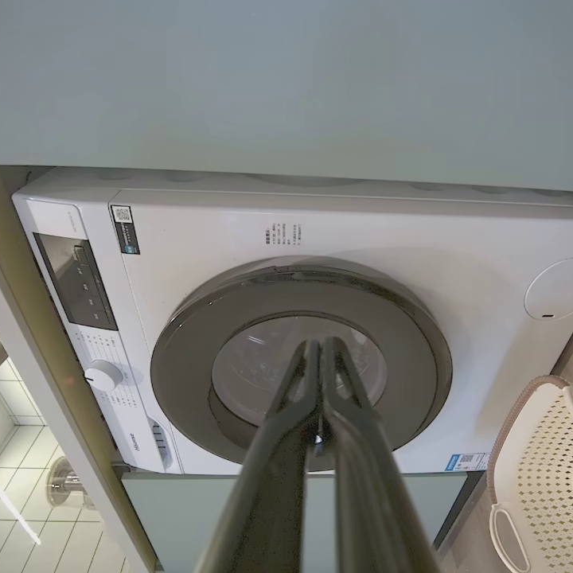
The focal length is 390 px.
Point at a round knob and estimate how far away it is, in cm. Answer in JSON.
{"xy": [105, 376], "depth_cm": 64.6}
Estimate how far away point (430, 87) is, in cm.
43.0
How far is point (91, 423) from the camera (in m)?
0.762
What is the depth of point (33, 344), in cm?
59.7
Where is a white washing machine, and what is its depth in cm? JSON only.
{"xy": [211, 267], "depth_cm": 53.5}
